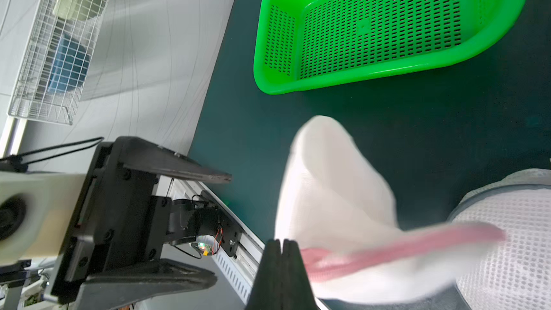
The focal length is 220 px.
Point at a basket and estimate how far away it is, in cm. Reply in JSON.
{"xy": [362, 76], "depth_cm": 31.0}
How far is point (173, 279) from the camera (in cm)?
14.9
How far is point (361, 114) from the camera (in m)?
0.382
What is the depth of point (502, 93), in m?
0.272
